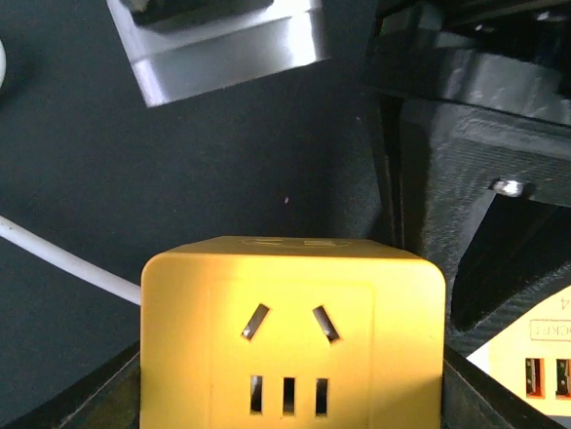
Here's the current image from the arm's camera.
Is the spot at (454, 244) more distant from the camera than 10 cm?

no

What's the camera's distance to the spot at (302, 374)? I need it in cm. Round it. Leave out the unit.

7

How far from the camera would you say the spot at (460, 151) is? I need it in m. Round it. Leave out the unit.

0.07

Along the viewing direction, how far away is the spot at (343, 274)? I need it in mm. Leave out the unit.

70

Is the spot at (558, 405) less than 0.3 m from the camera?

yes

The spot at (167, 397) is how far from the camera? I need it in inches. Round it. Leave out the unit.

3

